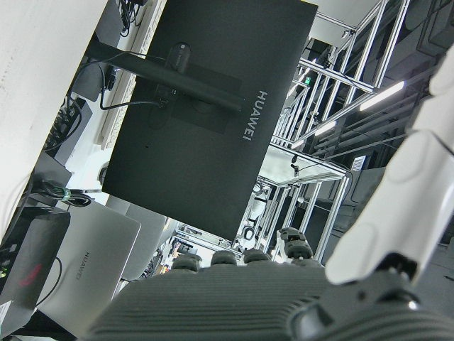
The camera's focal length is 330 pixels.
In real life, the grey laptop at [100, 238] is about 31.6 centimetres long.
Of the pair the grey laptop at [100, 238] and the monitor at [186, 160], the one farther out is the grey laptop.
From the grey laptop at [100, 238] to the monitor at [186, 160] it is 31.3 centimetres.
